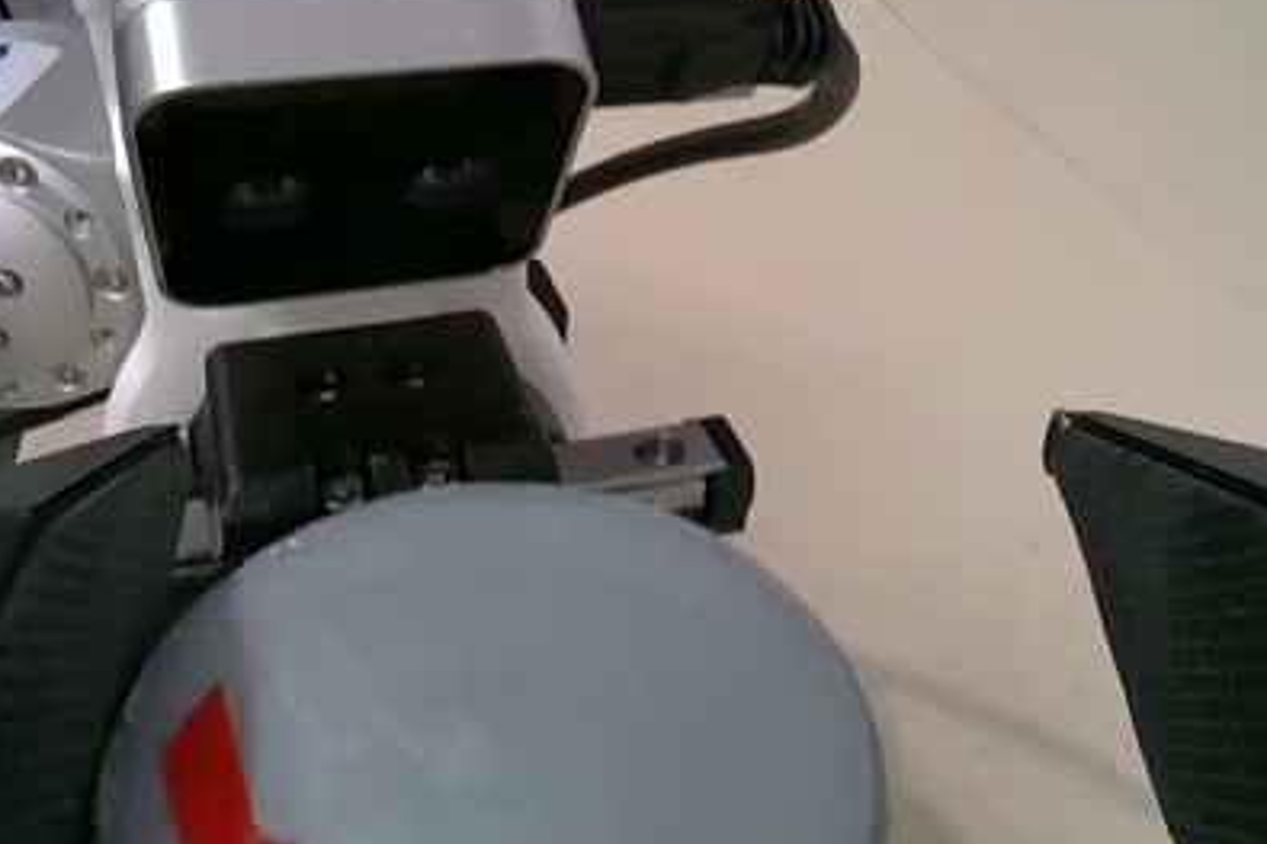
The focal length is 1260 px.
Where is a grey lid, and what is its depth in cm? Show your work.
Location: (562, 755)
Edges: (97, 808), (883, 808)
Size in the image = 883 - 97 = 786 px
Real size ≈ 4.6 cm
Depth = focal length * real size / size in the image = 1260 * 4.6 / 786 = 7.4 cm
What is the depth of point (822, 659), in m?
0.079
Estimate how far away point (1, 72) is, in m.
0.216
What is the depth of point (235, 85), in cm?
10.4
